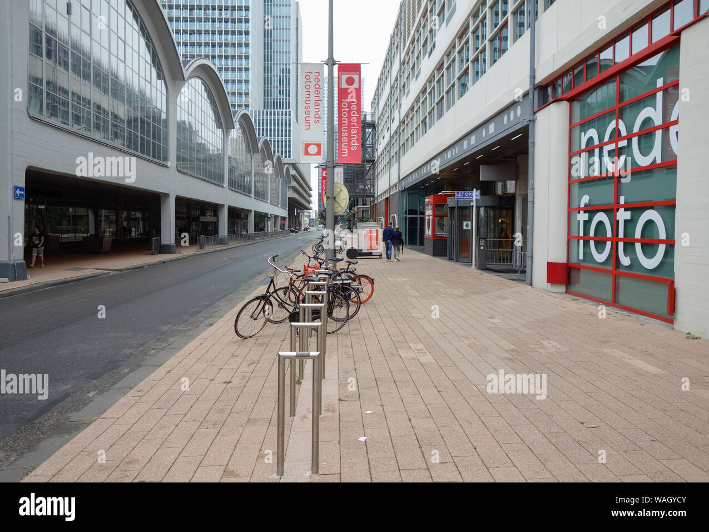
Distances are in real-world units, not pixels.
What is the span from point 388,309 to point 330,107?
6.33m

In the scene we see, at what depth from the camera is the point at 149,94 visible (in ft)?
95.1

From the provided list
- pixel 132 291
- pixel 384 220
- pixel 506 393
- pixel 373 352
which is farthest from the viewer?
pixel 384 220

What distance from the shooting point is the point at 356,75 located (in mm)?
14493

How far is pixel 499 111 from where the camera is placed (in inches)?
631

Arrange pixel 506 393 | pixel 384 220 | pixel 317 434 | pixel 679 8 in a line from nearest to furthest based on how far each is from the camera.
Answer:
pixel 317 434
pixel 506 393
pixel 679 8
pixel 384 220

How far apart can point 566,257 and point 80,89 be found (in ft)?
63.5

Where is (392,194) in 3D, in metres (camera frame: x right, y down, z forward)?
(3.50, -6.52, 46.14)

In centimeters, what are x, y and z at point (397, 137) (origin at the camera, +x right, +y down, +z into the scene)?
(371, -1109, 4373)

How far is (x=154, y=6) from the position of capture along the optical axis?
27818mm

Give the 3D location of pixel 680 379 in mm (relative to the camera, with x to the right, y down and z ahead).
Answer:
(3388, 1180, 5259)

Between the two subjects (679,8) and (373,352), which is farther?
(679,8)

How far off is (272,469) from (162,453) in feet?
2.83

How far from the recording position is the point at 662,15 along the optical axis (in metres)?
8.50

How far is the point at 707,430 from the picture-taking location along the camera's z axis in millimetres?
3944

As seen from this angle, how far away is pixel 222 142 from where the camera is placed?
4627cm

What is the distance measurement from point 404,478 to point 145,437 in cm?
204

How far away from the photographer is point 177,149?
108 ft

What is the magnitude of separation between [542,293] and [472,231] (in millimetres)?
8479

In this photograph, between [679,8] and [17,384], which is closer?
[17,384]

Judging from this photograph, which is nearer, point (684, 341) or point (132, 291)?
point (684, 341)

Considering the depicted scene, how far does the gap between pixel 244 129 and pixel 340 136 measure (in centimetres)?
4400

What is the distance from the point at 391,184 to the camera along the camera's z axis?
4651cm
